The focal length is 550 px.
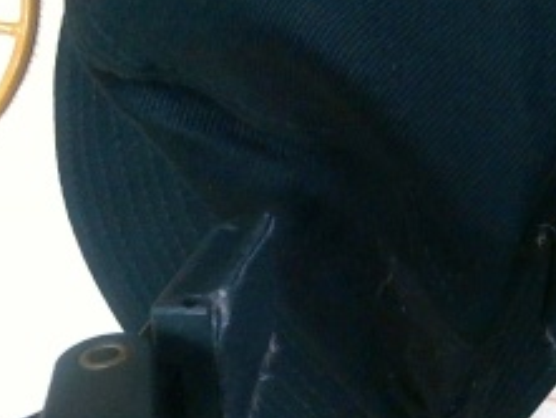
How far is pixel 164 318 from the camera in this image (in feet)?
0.241

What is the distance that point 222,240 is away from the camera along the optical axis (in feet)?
0.309

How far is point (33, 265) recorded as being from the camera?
224 millimetres

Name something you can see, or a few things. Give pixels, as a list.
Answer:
- dark fabric [366,81]

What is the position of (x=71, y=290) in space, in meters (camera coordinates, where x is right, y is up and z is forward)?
(-0.078, -0.032, 0.222)

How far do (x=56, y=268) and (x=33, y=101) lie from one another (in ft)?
0.217

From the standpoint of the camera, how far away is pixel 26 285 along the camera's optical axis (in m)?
0.223

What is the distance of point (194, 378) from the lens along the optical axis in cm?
7.4

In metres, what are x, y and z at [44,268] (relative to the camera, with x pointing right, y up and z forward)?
(-0.089, -0.023, 0.224)

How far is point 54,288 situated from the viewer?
0.731 feet

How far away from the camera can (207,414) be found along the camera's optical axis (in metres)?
0.075

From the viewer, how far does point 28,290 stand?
0.223 metres
